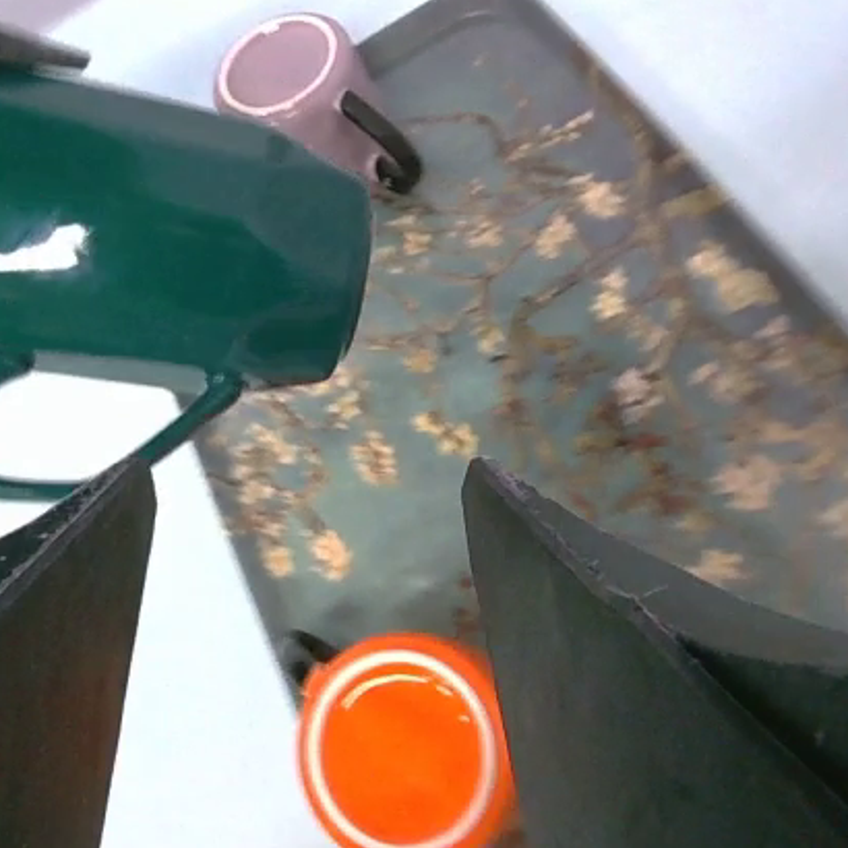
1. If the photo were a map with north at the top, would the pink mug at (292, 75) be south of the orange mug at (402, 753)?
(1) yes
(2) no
2
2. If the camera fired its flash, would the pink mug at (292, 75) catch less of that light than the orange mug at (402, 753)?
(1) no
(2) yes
2
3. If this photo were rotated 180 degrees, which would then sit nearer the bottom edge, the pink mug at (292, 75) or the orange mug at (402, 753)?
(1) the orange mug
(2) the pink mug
2
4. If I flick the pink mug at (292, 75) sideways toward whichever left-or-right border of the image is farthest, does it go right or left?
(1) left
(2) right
2
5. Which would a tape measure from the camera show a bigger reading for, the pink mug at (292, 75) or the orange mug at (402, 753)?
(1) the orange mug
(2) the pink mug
2
